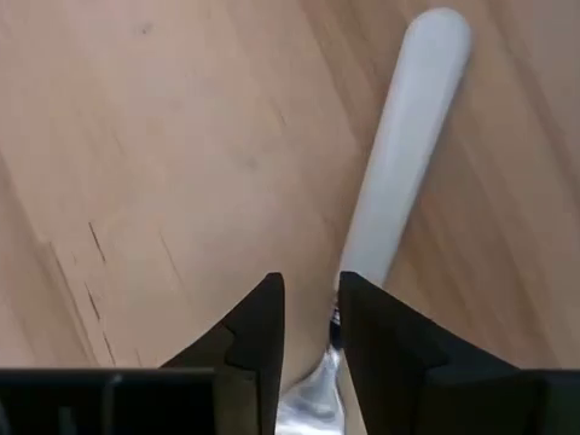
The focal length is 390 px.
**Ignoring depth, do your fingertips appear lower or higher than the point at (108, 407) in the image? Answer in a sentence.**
The fingertips are higher in the image.

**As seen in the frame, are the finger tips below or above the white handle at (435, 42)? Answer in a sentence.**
In the frame, the finger tips are below the white handle at (435, 42).

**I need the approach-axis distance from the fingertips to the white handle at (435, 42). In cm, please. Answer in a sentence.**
Measured along the approach axis, the fingertips are short of the white handle at (435, 42) by 2.4 cm.

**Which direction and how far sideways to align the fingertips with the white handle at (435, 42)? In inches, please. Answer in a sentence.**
Taken left-right from the claw, the white handle at (435, 42) is located 1.3 in to the right.

